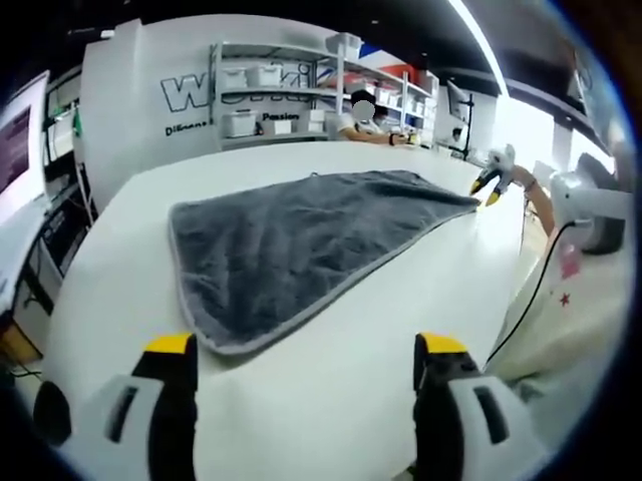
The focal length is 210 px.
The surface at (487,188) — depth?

676 millimetres

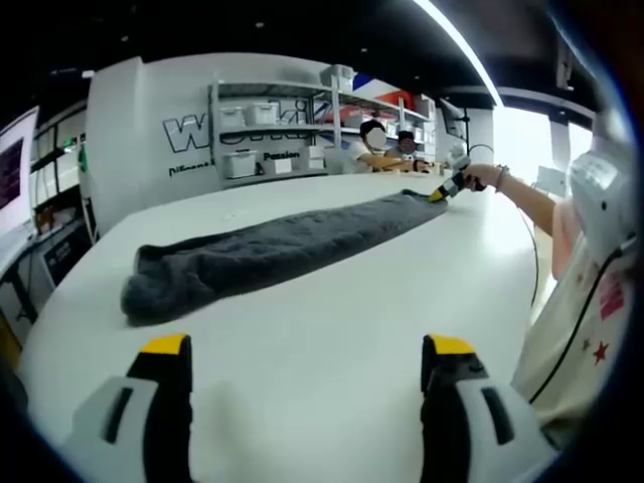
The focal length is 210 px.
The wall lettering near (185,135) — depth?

1890 millimetres

